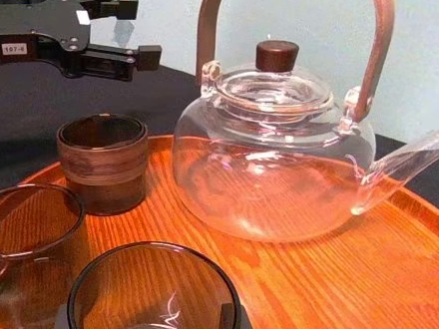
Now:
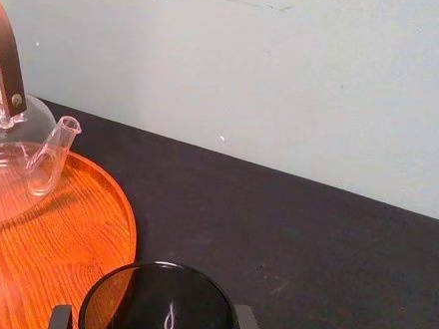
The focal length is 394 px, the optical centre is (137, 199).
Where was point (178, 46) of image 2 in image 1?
out of view
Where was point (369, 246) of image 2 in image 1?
out of view
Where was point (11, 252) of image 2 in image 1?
[329, 276]
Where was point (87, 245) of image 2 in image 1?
[425, 283]
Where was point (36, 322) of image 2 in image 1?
out of view
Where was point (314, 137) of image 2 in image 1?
out of view
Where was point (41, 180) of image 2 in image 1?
[367, 197]
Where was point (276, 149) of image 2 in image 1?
out of view
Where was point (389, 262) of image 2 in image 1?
out of view
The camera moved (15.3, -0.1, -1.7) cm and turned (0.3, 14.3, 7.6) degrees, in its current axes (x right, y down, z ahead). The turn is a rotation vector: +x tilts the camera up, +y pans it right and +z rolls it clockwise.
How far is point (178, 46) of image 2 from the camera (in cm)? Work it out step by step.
Match in image 1: out of view, so can't triangulate
Depth ~ 40.7 cm
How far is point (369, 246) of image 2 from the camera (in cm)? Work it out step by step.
Match in image 1: out of view, so can't triangulate
Depth ~ 28.6 cm
